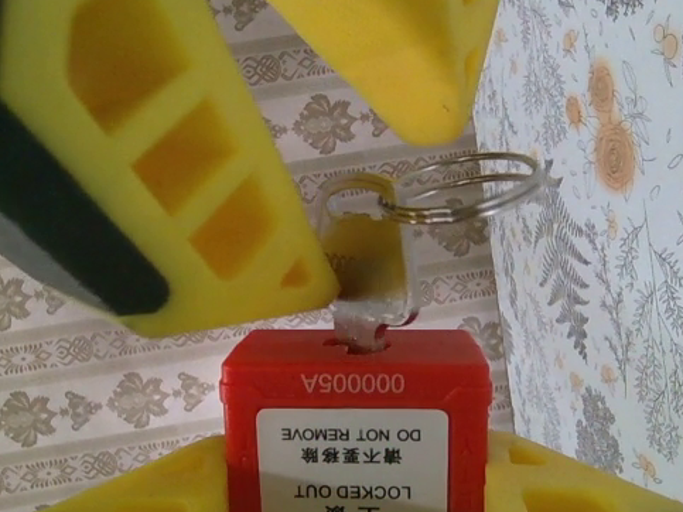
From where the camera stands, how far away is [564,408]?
469mm

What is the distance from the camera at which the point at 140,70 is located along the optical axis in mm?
46

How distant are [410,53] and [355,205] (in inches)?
1.20

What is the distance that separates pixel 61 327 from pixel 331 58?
63.7cm

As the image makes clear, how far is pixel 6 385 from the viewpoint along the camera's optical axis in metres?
0.643

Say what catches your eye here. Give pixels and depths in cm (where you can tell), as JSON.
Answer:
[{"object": "red safety padlock", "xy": [354, 474], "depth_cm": 7.6}, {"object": "wire ring", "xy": [465, 187]}, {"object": "silver key", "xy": [365, 268], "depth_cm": 8.3}]

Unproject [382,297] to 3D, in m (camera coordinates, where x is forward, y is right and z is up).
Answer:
(0.083, 0.006, -0.006)

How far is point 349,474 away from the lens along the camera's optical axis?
0.251ft

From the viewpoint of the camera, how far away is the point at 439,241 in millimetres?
649

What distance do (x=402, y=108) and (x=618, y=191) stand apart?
0.276m

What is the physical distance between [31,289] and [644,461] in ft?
2.072

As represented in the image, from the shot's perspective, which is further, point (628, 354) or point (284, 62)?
point (284, 62)

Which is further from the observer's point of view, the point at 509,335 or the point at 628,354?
the point at 509,335

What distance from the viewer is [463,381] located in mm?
75

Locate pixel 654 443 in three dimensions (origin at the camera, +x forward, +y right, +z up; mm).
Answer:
(336, 194, -116)

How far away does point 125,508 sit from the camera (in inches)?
2.81

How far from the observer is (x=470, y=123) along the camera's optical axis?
2.091 feet

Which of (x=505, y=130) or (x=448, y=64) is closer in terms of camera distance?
(x=448, y=64)
